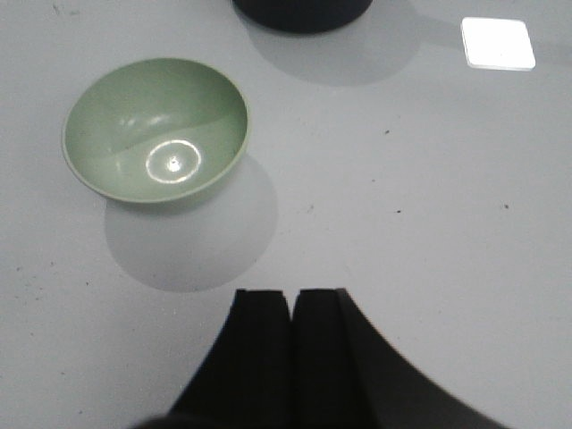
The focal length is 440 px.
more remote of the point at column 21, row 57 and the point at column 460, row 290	the point at column 21, row 57
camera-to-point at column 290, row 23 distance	0.440 m
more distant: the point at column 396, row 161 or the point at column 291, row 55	the point at column 291, row 55
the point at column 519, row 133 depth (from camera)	0.397 m
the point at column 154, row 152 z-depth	0.382 m
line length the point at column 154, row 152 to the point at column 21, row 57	0.177 m
